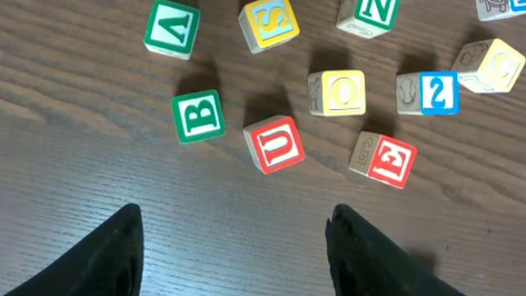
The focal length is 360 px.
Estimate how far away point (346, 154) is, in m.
0.272
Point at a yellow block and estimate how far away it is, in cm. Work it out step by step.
Location: (268, 12)
Edges: (251, 28), (293, 13)
Span in the image = sqrt((293 - 251)^2 + (28 - 13)^2) = 45 px
Real span ≈ 3.0 cm
Distance = focal length * real span / span in the image = 360 * 3.0 / 45 = 24.0 cm
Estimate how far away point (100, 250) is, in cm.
7.1
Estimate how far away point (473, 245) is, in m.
0.284
